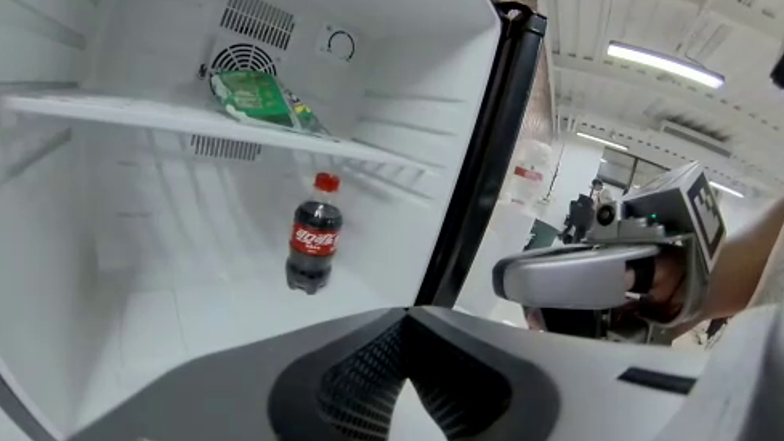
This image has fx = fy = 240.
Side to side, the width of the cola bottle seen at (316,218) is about 5 cm.
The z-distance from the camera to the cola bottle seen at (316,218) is 27 cm.
